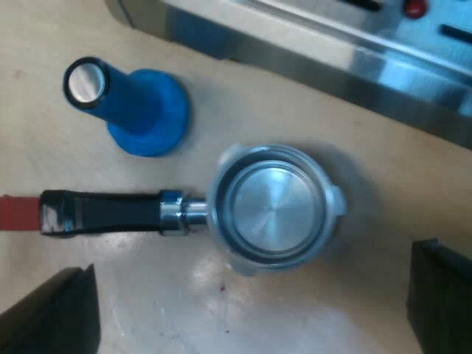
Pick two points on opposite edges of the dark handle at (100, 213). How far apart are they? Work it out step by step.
Real size ≈ 2.1 cm
Endpoints: (100, 193), (100, 232)
Size in the image = 232 - 193 = 39 px
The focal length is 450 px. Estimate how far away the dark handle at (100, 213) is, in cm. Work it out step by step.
Depth = focal length × real size / size in the image = 450 × 2.1 / 39 = 24.2 cm
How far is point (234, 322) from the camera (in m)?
0.245
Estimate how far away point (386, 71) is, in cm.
18.6
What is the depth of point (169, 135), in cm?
25.0
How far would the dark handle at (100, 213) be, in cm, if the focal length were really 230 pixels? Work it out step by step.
Depth = focal length × real size / size in the image = 230 × 2.1 / 39 = 12.4 cm
